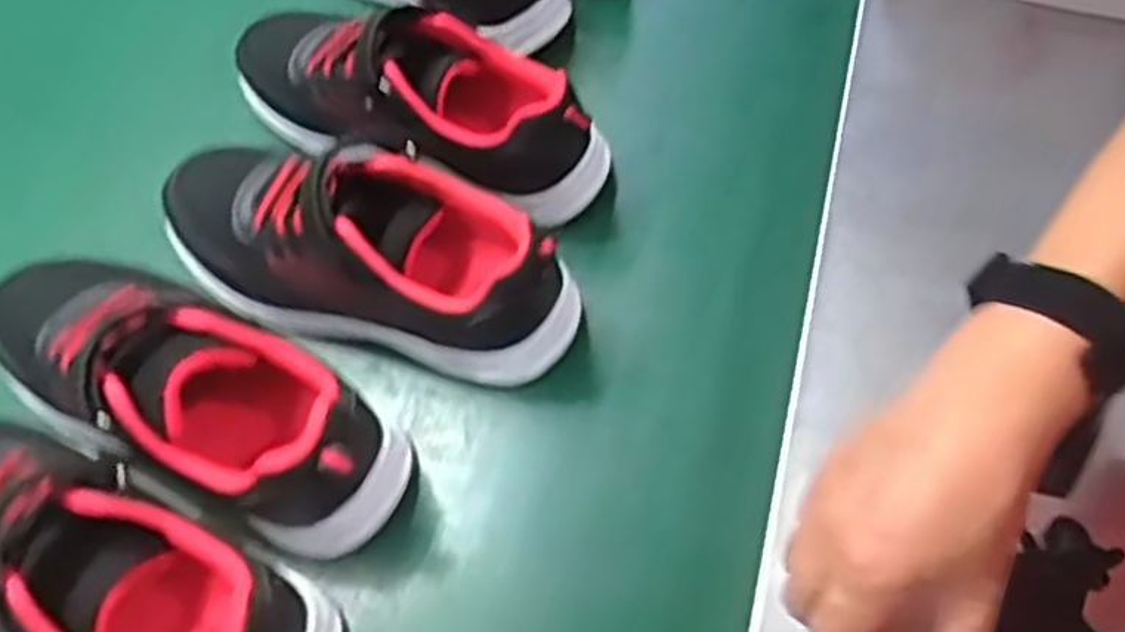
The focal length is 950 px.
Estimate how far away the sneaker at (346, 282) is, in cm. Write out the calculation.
Opposite edges: (162, 194), (584, 308)
Actual span across the view ~ 23.4 cm
Span in the image = sqrt((584 - 162)**2 + (308 - 194)**2) = 437 px
Distance = focal length * actual span / span in the image = 950 * 23.4 / 437 = 50.9 cm
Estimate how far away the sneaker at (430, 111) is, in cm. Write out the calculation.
Opposite edges: (240, 36), (613, 160)
Actual span across the view ~ 23.3 cm
Span in the image = sqrt((613 - 240)**2 + (160 - 36)**2) = 393 px
Distance = focal length * actual span / span in the image = 950 * 23.3 / 393 = 56.3 cm
